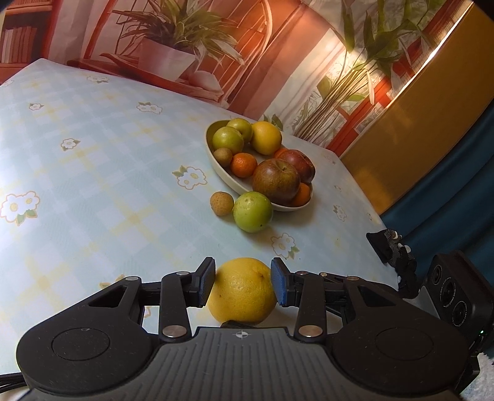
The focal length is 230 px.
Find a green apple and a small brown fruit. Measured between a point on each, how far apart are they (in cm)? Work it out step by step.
Green apple: at (253, 209), depth ~ 24.1 cm
Small brown fruit: at (222, 202), depth ~ 25.6 cm
Offset in the image plane ~ 3.4 cm
Depth offset = 25.6 - 24.1 = 1.5 cm
Distance = sqrt(offset in the image plane**2 + depth offset**2) = sqrt(3.4**2 + 1.5**2) = 3.7 cm
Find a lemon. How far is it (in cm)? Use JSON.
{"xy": [242, 295], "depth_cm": 14.1}
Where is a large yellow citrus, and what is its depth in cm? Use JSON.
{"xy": [266, 135], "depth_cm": 37.1}
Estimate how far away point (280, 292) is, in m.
0.109
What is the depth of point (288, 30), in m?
0.435
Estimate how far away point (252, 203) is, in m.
0.242
